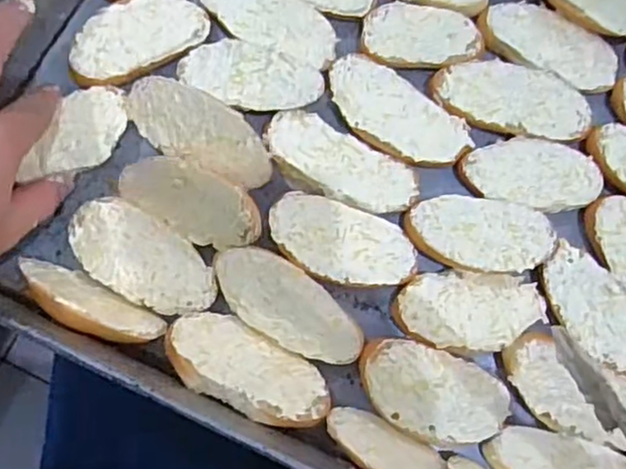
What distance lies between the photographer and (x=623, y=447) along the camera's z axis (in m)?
0.355

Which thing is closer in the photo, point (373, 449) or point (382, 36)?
point (373, 449)

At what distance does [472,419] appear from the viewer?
0.359 m

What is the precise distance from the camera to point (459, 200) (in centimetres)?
37.3

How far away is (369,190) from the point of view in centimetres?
37.8

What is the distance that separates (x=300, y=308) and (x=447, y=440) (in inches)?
4.45

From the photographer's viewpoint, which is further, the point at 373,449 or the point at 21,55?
the point at 21,55

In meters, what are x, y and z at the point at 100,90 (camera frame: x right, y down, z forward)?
(-0.126, -0.086, 0.385)

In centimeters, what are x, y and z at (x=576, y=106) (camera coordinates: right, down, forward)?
(16.7, -8.1, 38.2)

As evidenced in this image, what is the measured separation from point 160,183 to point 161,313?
0.244ft

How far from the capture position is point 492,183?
379 millimetres

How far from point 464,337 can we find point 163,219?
188mm

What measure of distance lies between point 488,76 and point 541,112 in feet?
0.131

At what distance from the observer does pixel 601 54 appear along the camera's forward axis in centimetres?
39.2

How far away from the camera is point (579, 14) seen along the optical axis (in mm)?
384

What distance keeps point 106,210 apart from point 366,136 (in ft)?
0.515

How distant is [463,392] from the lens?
359 millimetres

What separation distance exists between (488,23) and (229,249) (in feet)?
0.713

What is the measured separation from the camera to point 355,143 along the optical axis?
38.2 centimetres

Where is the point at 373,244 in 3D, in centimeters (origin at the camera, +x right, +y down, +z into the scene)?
(3.6, 0.6, 37.1)
